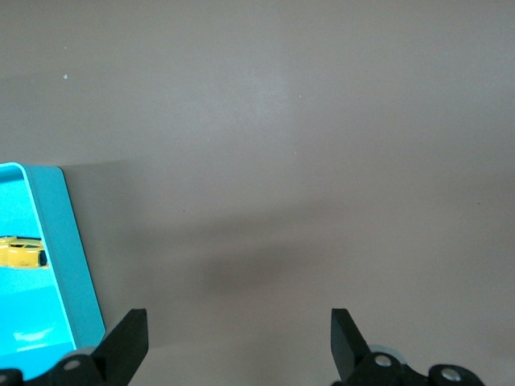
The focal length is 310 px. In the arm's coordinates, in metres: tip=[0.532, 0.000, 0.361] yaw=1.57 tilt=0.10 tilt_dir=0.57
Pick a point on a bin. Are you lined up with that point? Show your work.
Bin: pixel (74, 256)
Going straight down, the gripper lands at: (241, 196)
Offset right in the image ≈ -0.264 m
Offset up in the image ≈ -0.080 m
Image right, in the arm's axes = (cos(yaw), sin(yaw)) = (cos(1.57), sin(1.57)) = (0.001, 1.000)
Image up, in the arm's axes = (-sin(yaw), cos(yaw)) = (-1.000, 0.001)
Move = offset right * image right + offset up * image up = -0.264 * (0.001, 1.000) + (-0.080) * (-1.000, 0.001) = (0.080, -0.264) m
New position = tip + move = (0.532, 0.000) + (0.080, -0.264) = (0.612, -0.264) m
Length of the move = sqrt(0.080^2 + (-0.264)^2) = 0.276 m
Lined up (within 0.02 m)? 0.276 >= 0.02, so no
